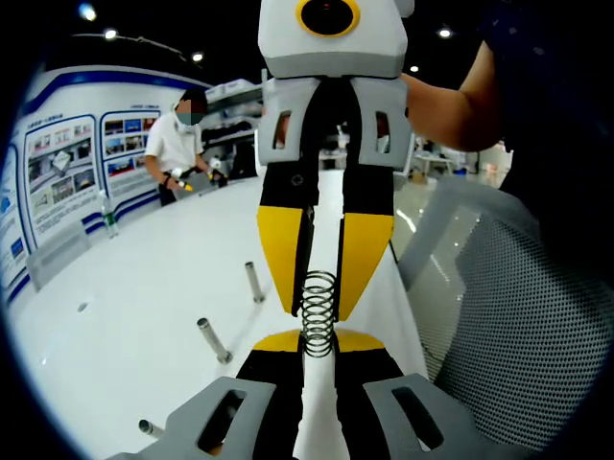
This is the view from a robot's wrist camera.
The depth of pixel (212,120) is 100.0 inches.
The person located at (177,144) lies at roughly 39.7 inches from the camera.
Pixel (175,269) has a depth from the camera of 13.2 inches.
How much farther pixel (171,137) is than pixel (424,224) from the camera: 26.6 inches.
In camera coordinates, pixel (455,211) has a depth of 8.9 inches.
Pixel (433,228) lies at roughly 10.1 inches from the camera.
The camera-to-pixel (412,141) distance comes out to 3.1 inches.
